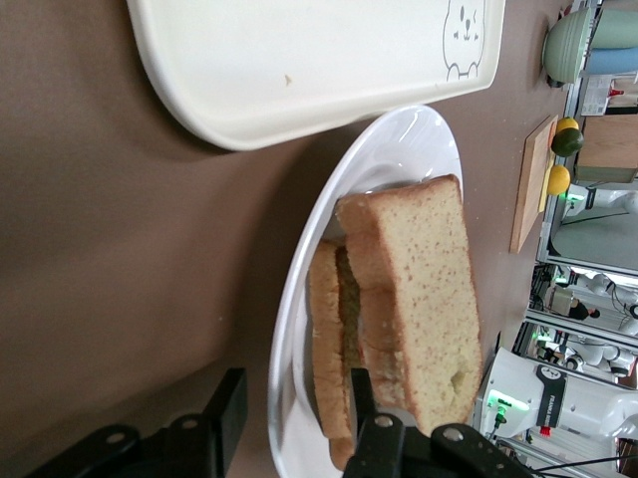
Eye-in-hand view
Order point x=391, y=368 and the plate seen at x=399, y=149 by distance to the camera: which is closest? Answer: point x=391, y=368
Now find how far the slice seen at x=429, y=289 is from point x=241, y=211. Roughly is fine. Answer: 0.10 m
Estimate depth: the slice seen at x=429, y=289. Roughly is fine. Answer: 0.19 m
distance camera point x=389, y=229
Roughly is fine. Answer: 0.17 m
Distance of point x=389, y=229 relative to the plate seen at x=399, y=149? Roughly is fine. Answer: 0.06 m
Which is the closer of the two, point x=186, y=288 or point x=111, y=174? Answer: point x=111, y=174
